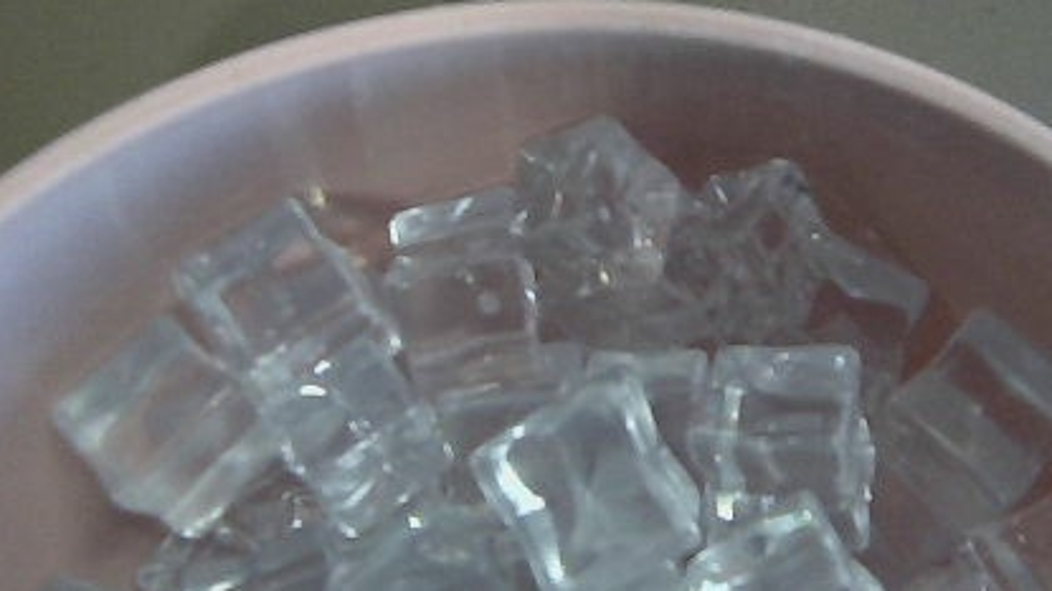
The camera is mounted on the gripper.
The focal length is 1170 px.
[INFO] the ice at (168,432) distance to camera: 16.8cm
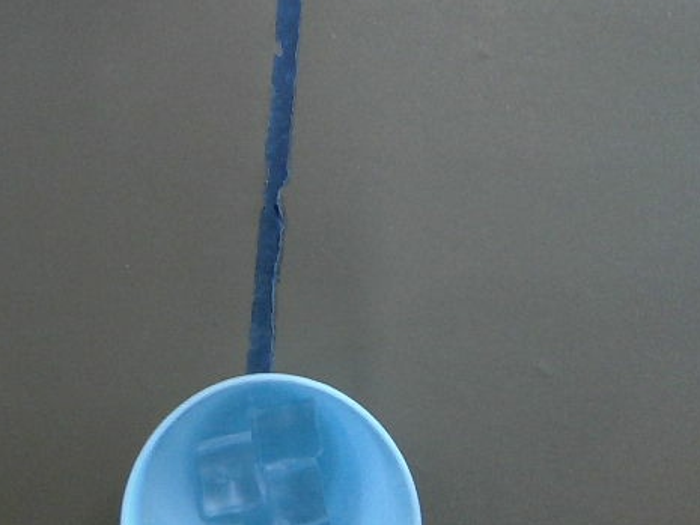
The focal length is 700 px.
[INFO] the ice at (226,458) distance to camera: 24.9cm
